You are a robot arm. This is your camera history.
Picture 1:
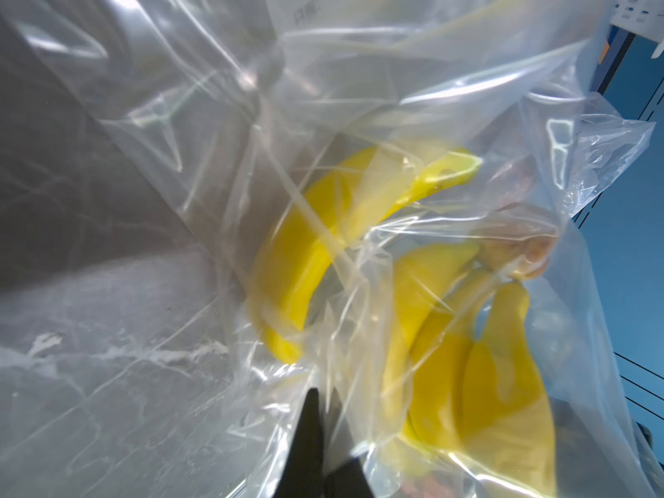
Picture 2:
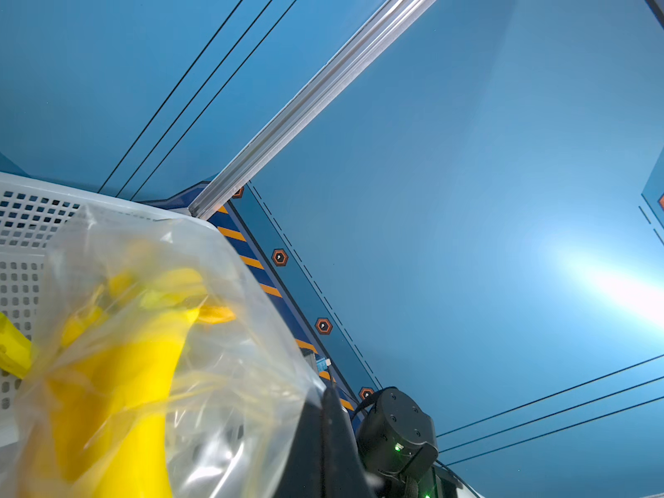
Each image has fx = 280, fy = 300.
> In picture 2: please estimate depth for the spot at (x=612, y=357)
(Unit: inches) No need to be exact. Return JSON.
{"answer_in": 21}
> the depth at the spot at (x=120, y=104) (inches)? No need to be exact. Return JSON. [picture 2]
{"answer_in": 14}
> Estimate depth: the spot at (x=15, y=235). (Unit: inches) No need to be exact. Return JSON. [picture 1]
{"answer_in": 3}
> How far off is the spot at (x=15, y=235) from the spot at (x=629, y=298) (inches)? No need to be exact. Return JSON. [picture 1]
{"answer_in": 33}
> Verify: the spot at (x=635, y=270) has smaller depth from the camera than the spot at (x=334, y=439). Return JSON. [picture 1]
{"answer": false}
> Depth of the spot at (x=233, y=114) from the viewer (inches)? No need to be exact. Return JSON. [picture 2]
{"answer_in": 20}
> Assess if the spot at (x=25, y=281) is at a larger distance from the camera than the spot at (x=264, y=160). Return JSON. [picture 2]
{"answer": false}
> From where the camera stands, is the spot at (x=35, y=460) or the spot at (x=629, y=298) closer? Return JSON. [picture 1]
{"answer": "spot at (x=35, y=460)"}
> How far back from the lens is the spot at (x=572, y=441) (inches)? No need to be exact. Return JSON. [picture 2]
{"answer_in": 23}
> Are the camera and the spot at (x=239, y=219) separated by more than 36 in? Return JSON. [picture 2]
{"answer": false}
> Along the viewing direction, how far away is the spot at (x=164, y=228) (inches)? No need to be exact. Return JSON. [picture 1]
{"answer_in": 4}
